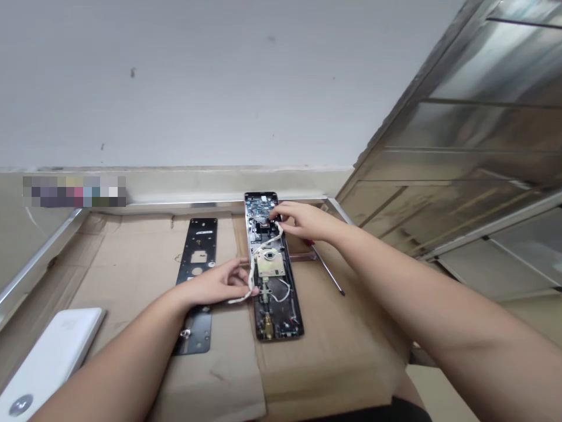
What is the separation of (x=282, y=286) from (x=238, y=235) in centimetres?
19.3

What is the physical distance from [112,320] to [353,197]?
2.276ft

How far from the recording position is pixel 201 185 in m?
0.409

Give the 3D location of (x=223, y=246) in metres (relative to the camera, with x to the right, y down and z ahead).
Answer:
(-0.144, 0.117, 0.436)

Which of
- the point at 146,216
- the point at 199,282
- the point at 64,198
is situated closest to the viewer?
the point at 199,282

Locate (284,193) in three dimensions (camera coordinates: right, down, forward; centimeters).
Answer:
(0.6, -6.2, 51.2)

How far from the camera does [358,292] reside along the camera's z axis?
422 mm

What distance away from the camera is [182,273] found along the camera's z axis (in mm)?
362

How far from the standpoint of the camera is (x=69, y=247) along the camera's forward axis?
32.9 centimetres

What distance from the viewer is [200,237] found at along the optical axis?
0.438 meters

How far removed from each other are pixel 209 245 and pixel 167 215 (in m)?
0.172

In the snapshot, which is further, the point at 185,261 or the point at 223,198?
the point at 223,198

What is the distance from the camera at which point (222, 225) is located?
1.589 feet

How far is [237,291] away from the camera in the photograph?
0.297 meters

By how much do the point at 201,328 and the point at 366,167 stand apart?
59.0 cm

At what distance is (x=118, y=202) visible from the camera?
1.224 feet

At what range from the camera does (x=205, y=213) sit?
49.5 cm

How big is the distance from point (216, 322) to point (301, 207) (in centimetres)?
31.3

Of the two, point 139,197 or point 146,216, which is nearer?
point 139,197

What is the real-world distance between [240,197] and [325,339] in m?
0.403

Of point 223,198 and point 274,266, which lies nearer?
point 274,266

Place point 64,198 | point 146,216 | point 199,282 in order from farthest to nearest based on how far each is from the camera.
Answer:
point 146,216, point 64,198, point 199,282

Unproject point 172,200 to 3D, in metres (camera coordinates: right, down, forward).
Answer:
(-0.261, -0.033, 0.404)
